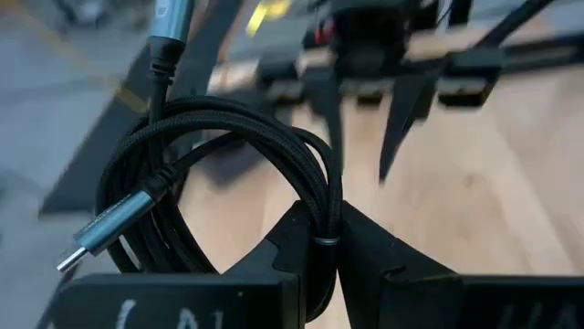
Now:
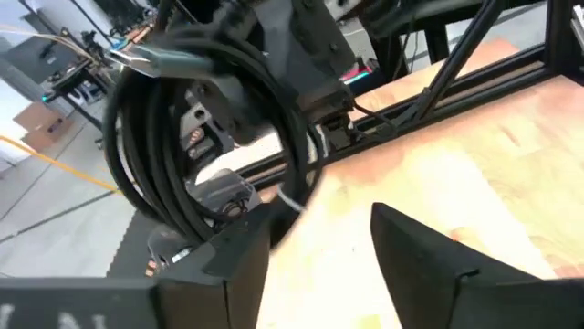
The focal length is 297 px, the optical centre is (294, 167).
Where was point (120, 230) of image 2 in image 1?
[81, 131]
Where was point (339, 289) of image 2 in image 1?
[356, 204]
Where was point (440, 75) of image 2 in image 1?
[483, 38]
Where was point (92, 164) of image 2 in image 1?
[49, 53]
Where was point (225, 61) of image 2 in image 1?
moved
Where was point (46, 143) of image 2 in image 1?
out of view
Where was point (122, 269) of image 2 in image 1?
[81, 169]
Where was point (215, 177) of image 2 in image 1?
[242, 84]
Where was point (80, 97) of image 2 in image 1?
out of view
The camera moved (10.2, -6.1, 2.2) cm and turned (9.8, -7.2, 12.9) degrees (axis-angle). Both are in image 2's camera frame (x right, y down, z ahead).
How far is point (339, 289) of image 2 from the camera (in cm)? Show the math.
In image 1: (356, 204)
Lens distortion: small
Corrected for the turn = (356, 204) rotated by (-9.8, 7.2, -12.9) degrees = (412, 239)
Parallax in x = 412 - 339 = 73 px
Pixels from centre = 412 - 294 = 118 px
Depth = (focal length * move right - pixels from centre * move ahead) / parallax = (297 * 10.2 - 118 * 2.2) / 73 = (3029.4 - 259.6) / 73 = 2769.8 / 73 = 37.9 cm
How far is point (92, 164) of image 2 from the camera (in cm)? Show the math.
In image 1: (49, 53)
Lens distortion: small
Corrected for the turn = (49, 53) rotated by (-9.8, 7.2, -12.9) degrees = (101, 161)
Parallax in x = 101 - 92 = 9 px, too small to triangulate
Depth by eye ~ 383.3 cm
